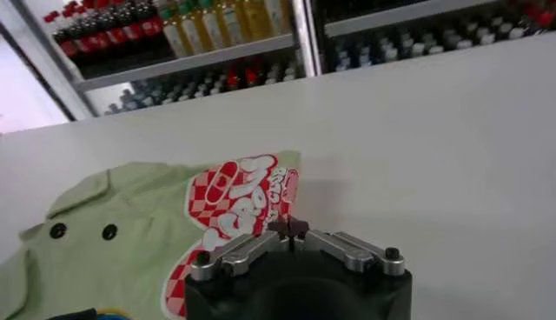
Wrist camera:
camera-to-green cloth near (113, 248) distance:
10.2 in
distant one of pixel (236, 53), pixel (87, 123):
pixel (236, 53)
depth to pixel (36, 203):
14.2 in
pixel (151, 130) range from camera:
17.6 in
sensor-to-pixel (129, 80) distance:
42.5 in
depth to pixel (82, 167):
15.9 in
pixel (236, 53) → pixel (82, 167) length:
26.9 in
